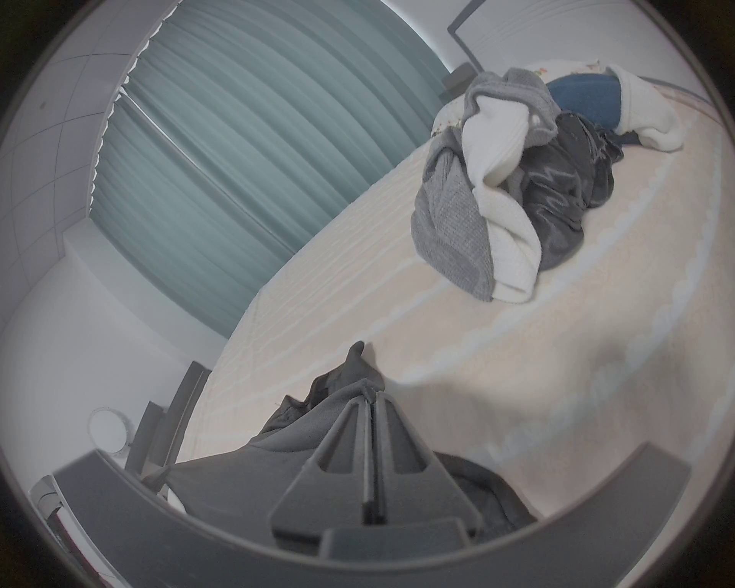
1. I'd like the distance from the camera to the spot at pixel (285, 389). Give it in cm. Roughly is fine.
28 cm
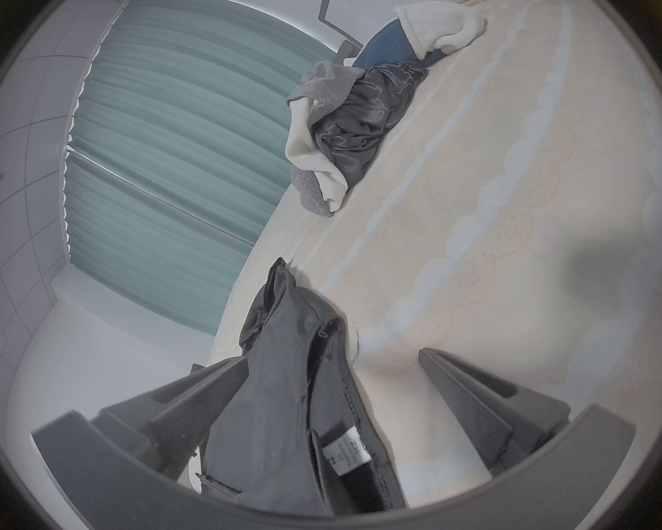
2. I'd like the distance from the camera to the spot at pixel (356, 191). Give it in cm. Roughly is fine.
22 cm
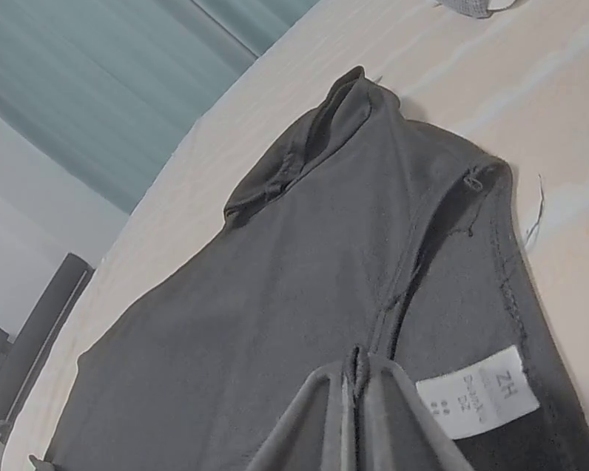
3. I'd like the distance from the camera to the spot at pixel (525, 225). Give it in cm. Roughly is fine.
12 cm
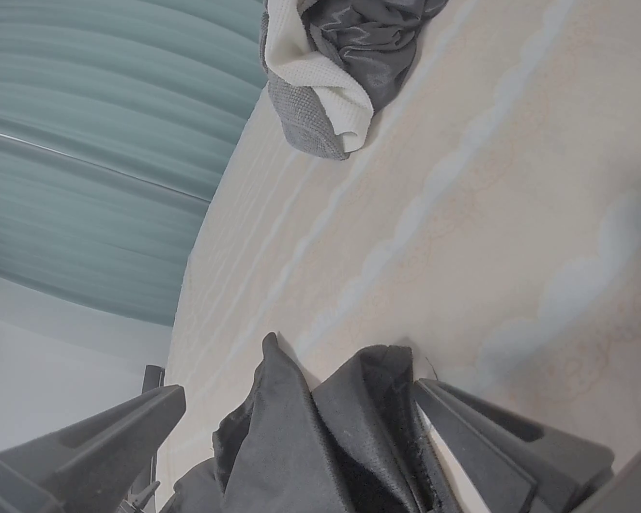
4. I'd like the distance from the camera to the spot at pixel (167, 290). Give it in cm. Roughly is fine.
199 cm
